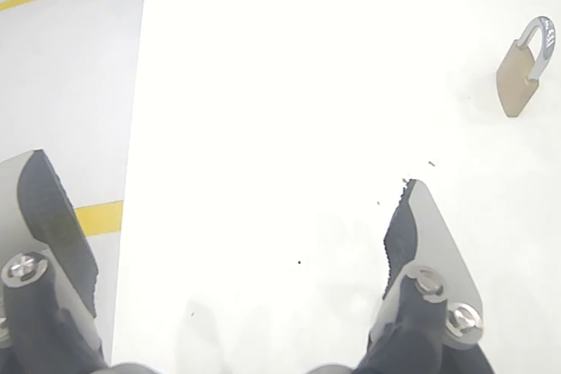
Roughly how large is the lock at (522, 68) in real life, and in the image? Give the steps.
Real span ≈ 6.5 cm
Endpoints: (502, 107), (549, 19)
Span in pixels = √((549 − 502)² + (107 − 19)²) = 100 px
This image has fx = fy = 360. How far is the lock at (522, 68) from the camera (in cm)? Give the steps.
Depth = focal length × real span / span in pixels = 360 × 6.5 / 100 = 23.4 cm
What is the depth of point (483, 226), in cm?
22.0
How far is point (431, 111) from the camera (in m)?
0.270
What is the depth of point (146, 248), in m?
0.259
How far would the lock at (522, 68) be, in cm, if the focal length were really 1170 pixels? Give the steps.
Depth = focal length × real span / span in pixels = 1170 × 6.5 / 100 = 76.0 cm
